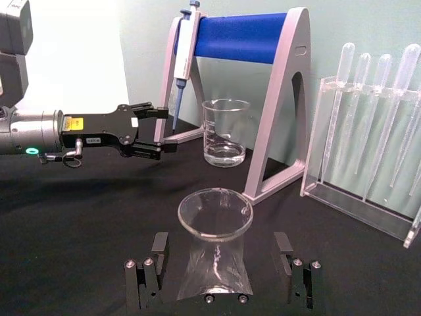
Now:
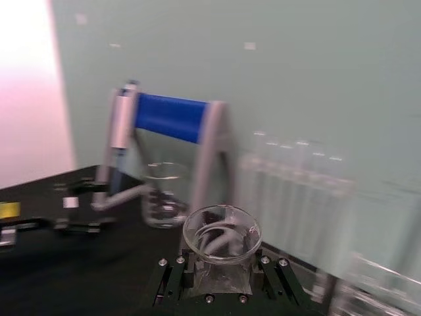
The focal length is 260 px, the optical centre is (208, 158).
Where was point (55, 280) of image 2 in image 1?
[120, 202]
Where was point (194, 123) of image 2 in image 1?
[266, 39]
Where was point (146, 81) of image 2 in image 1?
[206, 12]
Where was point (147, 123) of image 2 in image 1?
[210, 49]
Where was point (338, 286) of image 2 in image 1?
out of view
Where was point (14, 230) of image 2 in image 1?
[83, 144]
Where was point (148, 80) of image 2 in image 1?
[209, 10]
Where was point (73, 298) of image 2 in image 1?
[138, 218]
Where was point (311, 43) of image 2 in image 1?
out of view
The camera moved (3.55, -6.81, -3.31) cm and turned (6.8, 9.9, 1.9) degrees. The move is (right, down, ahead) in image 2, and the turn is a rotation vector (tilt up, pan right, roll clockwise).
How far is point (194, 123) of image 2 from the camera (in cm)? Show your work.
Same point in image 1: (266, 39)
Lens distortion: small
Without the rotation = (266, 39) rotated by (-6.8, -9.9, -1.9) degrees = (215, 76)
Disparity in y = 76 − 123 = -47 px
Pixels from centre = 76 − 158 = -82 px
Depth = (focal length × move down − pixels from centre × move ahead) ÷ disparity = (260 × (-6.81) − (-82) × (-3.31)) ÷ (-47) = (-1770.6 − 271.42) ÷ (-47) = -2042.02 ÷ (-47) = 43.4 cm
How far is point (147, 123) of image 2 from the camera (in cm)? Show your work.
Same point in image 1: (210, 49)
Lens distortion: small
Without the rotation = (210, 49) rotated by (-6.8, -9.9, -1.9) degrees = (162, 83)
Disparity in y = 83 − 123 = -40 px
Pixels from centre = 83 − 158 = -75 px
Depth = (focal length × move down − pixels from centre × move ahead) ÷ disparity = (260 × (-6.81) − (-75) × (-3.31)) ÷ (-40) = (-1770.6 − 248.25) ÷ (-40) = -2018.85 ÷ (-40) = 50.5 cm
